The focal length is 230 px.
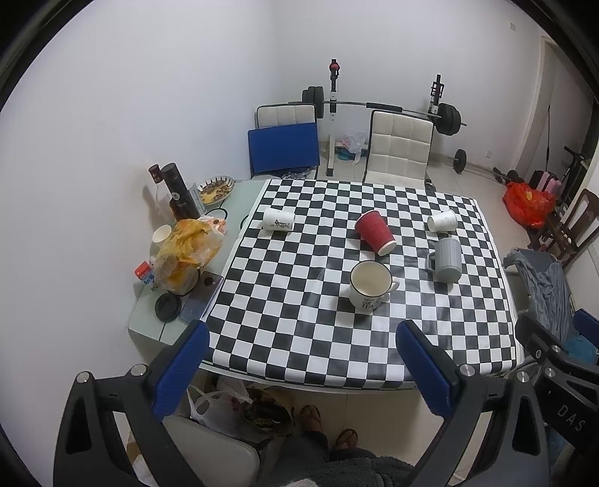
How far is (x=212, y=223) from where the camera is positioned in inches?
26.58

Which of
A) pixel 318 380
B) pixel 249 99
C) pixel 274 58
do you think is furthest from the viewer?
pixel 274 58

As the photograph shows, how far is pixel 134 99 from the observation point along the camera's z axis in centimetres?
42.9

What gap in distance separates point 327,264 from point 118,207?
0.614 metres

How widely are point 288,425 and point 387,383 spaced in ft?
2.336

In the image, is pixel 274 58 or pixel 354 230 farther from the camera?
pixel 274 58

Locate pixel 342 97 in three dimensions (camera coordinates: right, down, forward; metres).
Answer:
(0.413, -1.576, 1.926)

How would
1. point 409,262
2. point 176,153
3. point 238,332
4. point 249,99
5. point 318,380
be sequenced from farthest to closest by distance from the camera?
point 249,99
point 176,153
point 409,262
point 238,332
point 318,380

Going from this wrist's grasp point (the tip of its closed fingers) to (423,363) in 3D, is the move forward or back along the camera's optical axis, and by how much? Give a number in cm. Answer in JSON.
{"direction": "back", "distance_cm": 5.0}

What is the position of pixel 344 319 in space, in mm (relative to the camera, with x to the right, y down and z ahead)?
(100, 154, 518)

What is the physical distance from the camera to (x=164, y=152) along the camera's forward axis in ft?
2.074

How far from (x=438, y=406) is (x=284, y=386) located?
0.478 meters

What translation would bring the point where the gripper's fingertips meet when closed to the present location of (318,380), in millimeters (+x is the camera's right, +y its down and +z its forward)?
(36, 234, 309)

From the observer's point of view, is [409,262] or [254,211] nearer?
[409,262]

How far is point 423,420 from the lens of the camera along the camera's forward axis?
2.802 feet

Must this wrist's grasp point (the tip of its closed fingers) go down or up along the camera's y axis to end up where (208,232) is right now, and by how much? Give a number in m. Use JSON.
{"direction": "up", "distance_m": 0.086}

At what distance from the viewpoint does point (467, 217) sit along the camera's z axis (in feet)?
2.297

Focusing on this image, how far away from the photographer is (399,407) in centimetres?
92.6

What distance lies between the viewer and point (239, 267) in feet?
2.065

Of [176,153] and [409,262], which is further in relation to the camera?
[176,153]

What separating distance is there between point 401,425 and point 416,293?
2.853ft

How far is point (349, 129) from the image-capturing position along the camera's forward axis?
86.36 inches

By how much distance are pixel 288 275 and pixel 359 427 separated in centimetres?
91.4

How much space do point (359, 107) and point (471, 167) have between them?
63.14 inches

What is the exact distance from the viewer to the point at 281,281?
0.595m

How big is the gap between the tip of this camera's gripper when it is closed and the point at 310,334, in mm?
401

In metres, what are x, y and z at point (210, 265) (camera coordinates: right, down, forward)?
(-0.267, 0.036, 0.646)
